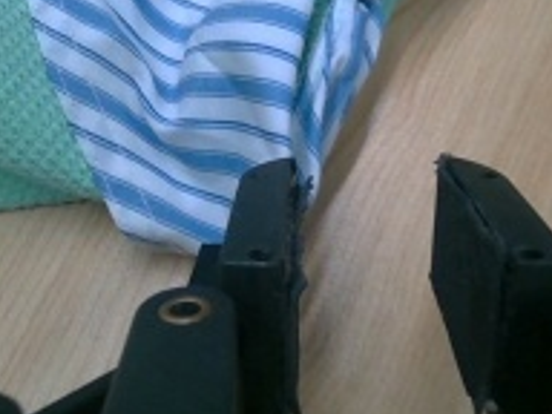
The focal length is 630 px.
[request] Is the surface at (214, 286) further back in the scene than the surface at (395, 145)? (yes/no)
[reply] No.
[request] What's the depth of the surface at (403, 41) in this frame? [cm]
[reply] 16.4
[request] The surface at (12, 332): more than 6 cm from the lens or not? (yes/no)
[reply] Yes.
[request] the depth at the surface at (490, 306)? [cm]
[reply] 7.8
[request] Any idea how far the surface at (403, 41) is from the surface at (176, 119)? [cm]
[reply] 6.5
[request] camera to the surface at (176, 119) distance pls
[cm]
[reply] 14.2
